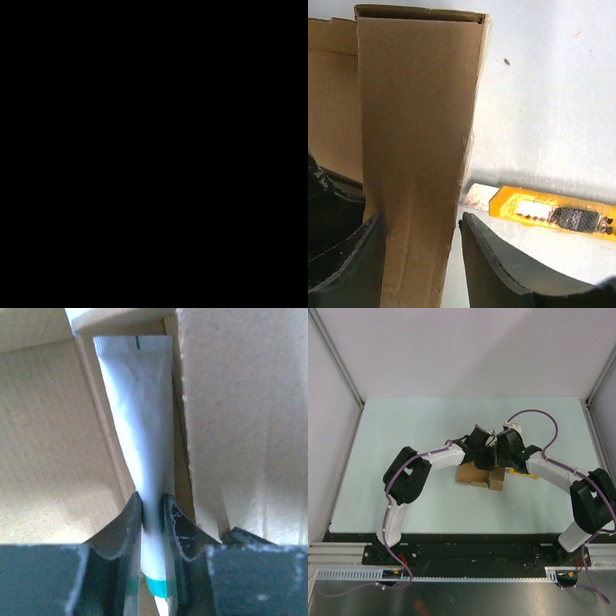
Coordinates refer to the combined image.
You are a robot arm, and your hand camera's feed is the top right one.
Input: Which way must you shift to be aligned with the yellow utility knife at (579, 217): left or right?
Output: Right.
Input: Approach-axis distance from fingertips to the yellow utility knife at (579, 217), please. Give it in cm. Roughly is fine. Write numbers in words.
Output: Three centimetres.
